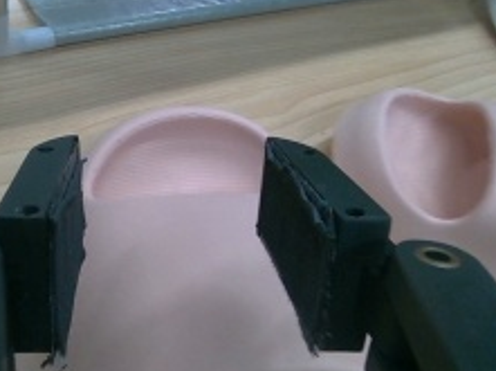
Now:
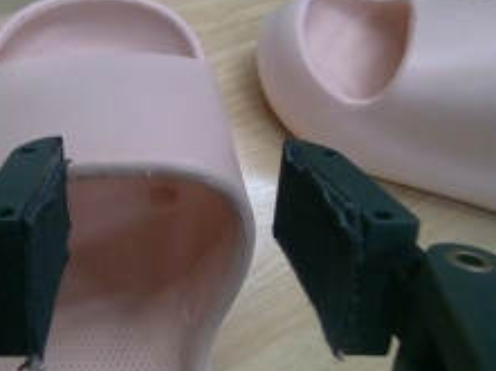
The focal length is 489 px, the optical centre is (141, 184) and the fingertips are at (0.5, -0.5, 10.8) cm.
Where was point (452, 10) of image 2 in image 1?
out of view
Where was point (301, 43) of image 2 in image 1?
[383, 153]
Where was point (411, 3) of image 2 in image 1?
[486, 113]
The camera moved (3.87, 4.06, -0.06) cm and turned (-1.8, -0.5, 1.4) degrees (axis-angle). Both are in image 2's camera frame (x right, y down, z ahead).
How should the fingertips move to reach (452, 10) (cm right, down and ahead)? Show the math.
Same point in image 1: out of view, so can't triangulate
Depth by eye ≈ 21.7 cm
Right of the camera ≈ 14.0 cm
Down from the camera ≈ -7.8 cm
From the fingertips = (right, down, depth) − fingertips = (14.0, -7.8, 21.7) − (0.5, -0.5, 10.8) = (13.5, -7.3, 10.9) cm
Between the fingers? no
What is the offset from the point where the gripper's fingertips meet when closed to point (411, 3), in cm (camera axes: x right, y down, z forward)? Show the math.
Same point in image 1: (486, 113)
Lens distortion: small
Without the rotation = (486, 113) rotated by (1.8, 0.5, -1.4) degrees = (492, 88)
Disparity in y = 88 − 3 = 85 px
Pixels from centre = 88 − 184 = -96 px
Depth = (focal length × move down − pixels from centre × move ahead) ÷ disparity = (489 × 4.06 − (-96) × (-0.06)) ÷ 85 = (1985.34 − 5.76) ÷ 85 = 1979.58 ÷ 85 = 23.3 cm
Right of the camera ≈ 13.0 cm
Down from the camera ≈ -8.7 cm
From the fingertips = (right, down, depth) − fingertips = (13.0, -8.7, 23.3) − (0.5, -0.5, 10.8) = (12.5, -8.2, 12.5) cm
Between the fingers? no
